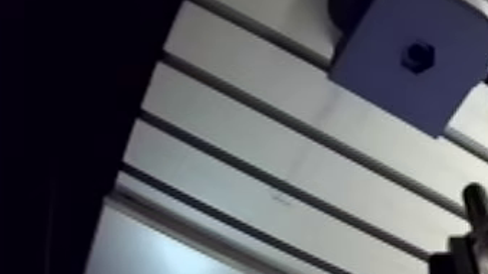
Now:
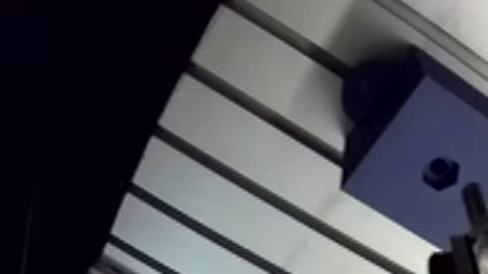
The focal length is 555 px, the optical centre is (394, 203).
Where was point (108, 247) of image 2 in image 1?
[121, 175]
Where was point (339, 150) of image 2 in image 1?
[328, 58]
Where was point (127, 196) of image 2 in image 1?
[137, 123]
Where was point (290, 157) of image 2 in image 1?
[286, 70]
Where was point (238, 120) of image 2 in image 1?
[236, 39]
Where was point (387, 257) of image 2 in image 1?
[384, 163]
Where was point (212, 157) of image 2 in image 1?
[214, 78]
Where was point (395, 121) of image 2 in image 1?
[373, 11]
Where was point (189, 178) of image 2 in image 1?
[194, 98]
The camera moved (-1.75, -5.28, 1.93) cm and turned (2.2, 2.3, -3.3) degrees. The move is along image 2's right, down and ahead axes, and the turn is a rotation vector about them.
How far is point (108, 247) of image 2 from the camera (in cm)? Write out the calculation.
In image 1: (121, 175)
Lens distortion: too large to triangulate
Depth ≈ 38.0 cm
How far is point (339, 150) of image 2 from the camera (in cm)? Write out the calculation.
In image 1: (328, 58)
Lens distortion: small
Corrected for the turn = (328, 58) rotated by (-2.2, -2.3, 3.3) degrees = (314, 76)
Parallax in y = 76 - 150 = -74 px
Pixels from centre = 76 - 203 = -127 px
Depth = (focal length × move down - pixels from centre × move ahead) / parallax = (555 × (-5.28) - (-127) × 1.93) / (-74) = (-2930.4 - (-245.11)) / (-74) = -2685.29 / (-74) = 36.3 cm
